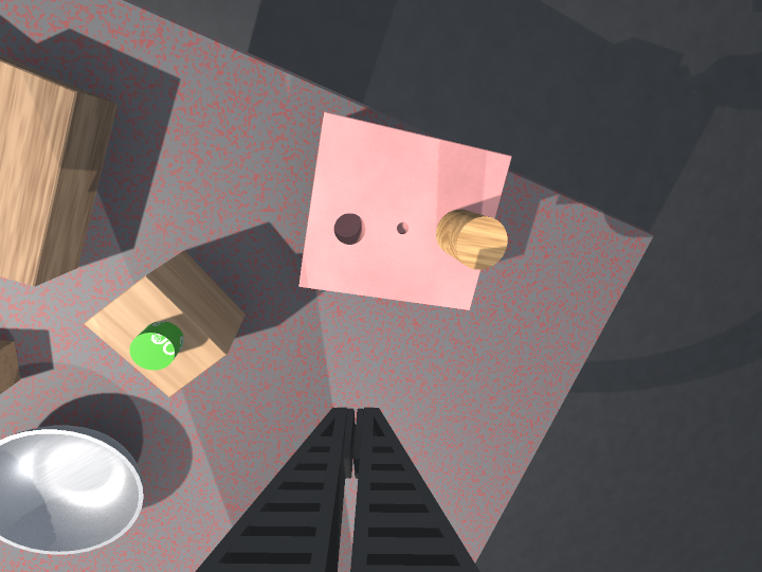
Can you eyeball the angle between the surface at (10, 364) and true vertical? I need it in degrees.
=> 0°
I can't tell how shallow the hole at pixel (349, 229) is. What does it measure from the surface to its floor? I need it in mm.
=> 24 mm
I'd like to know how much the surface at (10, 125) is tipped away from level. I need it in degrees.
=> 0°
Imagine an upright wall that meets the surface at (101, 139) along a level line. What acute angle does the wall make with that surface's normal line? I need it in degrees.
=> 90°
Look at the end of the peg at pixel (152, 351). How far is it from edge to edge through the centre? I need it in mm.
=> 22 mm
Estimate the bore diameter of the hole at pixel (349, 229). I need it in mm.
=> 17 mm
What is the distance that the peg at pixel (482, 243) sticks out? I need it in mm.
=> 33 mm
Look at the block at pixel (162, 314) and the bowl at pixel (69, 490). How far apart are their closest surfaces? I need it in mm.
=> 79 mm
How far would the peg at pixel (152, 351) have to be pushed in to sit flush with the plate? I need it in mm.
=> 16 mm
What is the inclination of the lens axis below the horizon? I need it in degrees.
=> 70°
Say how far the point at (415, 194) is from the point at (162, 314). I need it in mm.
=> 154 mm
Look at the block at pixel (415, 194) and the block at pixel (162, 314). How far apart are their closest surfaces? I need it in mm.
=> 59 mm
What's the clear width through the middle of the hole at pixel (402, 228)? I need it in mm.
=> 7 mm
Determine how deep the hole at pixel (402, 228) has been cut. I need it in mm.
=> 4 mm
